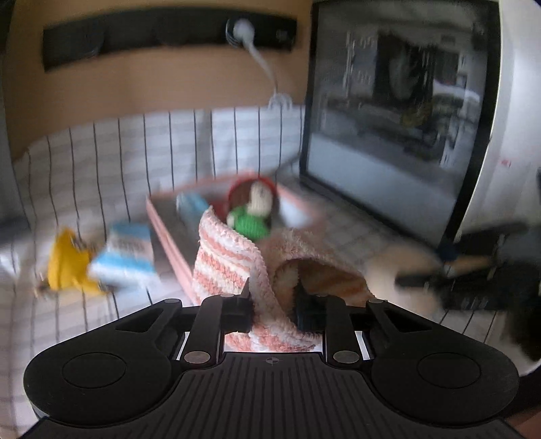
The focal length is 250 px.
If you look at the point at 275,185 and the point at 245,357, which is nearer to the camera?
the point at 245,357

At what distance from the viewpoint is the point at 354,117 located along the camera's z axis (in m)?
0.401

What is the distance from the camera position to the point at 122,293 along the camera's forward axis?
284mm

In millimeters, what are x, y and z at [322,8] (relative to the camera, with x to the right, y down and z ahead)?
(98, -413, 350)

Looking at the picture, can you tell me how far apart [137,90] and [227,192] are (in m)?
0.257

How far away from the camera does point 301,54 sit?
0.482 metres

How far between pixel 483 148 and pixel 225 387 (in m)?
0.353

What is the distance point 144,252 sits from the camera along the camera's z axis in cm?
30.1

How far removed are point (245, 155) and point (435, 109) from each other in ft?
1.197

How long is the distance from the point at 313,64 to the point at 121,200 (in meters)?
0.440

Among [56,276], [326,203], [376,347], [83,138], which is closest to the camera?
[376,347]

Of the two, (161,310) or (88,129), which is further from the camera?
(88,129)

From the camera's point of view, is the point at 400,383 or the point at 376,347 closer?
the point at 400,383

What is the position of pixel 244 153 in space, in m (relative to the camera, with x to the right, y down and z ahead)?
(-0.056, -0.142, 0.503)

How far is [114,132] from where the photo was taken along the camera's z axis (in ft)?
1.197

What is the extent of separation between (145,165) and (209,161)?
0.131m

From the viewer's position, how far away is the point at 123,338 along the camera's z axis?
6.0cm

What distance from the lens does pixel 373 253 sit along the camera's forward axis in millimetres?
392

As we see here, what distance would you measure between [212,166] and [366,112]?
0.309 meters

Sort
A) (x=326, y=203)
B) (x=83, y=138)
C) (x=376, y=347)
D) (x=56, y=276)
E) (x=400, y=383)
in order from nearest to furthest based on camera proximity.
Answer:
(x=400, y=383), (x=376, y=347), (x=56, y=276), (x=83, y=138), (x=326, y=203)

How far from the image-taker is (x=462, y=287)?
0.494ft

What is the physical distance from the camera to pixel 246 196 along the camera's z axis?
37.5 cm

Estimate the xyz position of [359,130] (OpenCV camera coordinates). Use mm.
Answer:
(152, -161, 402)
